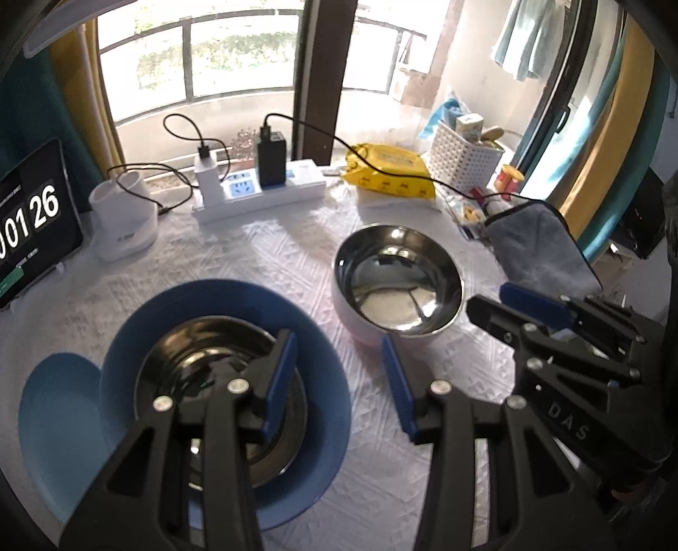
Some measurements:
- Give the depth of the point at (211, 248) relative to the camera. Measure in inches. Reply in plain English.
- From where the picture was taken, the point at (211, 248) is about 11.3 inches away.
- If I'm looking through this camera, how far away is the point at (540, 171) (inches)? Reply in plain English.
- Along the camera's viewing axis, the point at (540, 171) is 30.0 inches out.
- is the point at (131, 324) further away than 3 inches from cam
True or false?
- true
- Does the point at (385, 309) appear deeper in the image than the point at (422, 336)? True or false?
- true
